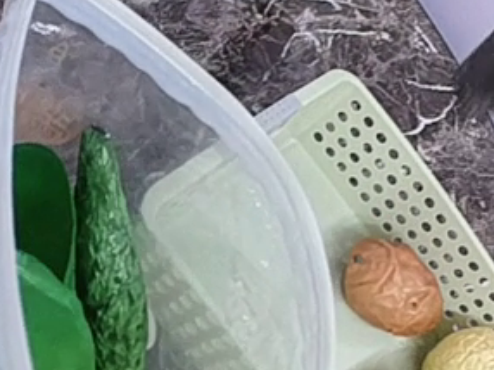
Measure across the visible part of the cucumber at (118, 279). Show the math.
True span ≈ 2.2 cm
Opposite edges: (76, 282), (141, 278)
Apparent span = sqrt((141 - 76)^2 + (282 - 278)^2) = 65 px
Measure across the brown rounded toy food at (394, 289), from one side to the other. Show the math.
True span ≈ 6.0 cm
Opposite edges: (386, 329), (404, 246)
Apparent span = sqrt((404 - 386)^2 + (329 - 246)^2) = 85 px
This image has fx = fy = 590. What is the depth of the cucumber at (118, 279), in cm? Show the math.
Depth = focal length * true span / apparent span = 590 * 2.2 / 65 = 20.0 cm
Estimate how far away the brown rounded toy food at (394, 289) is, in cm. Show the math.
Depth = focal length * true span / apparent span = 590 * 6.0 / 85 = 41.6 cm
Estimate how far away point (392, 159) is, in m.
0.413
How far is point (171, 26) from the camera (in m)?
0.467
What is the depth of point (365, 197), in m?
0.448
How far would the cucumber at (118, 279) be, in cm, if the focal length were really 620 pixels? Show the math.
Depth = focal length * true span / apparent span = 620 * 2.2 / 65 = 21.0 cm
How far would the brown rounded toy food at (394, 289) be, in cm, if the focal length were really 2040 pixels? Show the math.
Depth = focal length * true span / apparent span = 2040 * 6.0 / 85 = 144.0 cm
